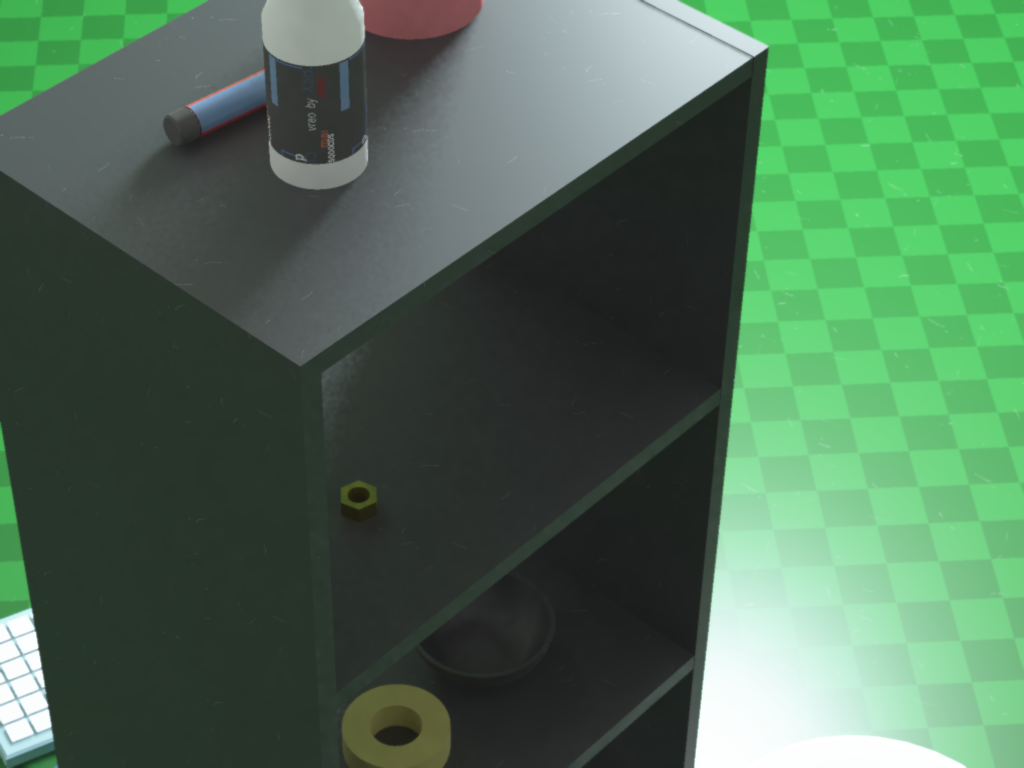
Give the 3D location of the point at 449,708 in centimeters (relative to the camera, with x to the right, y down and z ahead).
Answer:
(-3.9, 20.1, 155.9)

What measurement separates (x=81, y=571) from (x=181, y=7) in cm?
127.4

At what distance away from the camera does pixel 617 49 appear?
4.221ft

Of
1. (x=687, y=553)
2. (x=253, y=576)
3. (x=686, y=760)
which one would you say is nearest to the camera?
(x=253, y=576)

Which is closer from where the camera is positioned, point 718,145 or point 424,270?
point 424,270

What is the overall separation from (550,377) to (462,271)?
0.926 feet

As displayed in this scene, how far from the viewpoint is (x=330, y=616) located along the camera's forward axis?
1225 millimetres

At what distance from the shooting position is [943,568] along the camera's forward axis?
1.987 metres

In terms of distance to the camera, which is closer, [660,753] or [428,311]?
[428,311]

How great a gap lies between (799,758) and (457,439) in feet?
1.759

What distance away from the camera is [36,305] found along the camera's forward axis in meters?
1.249

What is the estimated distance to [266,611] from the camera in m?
1.245

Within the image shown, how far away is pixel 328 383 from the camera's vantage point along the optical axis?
143.7cm

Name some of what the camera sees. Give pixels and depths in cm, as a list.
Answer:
- nut [355,494]: 136.4 cm

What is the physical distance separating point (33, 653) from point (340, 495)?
595mm

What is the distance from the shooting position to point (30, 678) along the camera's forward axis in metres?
1.866

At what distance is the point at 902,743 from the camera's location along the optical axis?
1.828 m

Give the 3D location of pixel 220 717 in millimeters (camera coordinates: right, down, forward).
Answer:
(-156, 178, 1345)
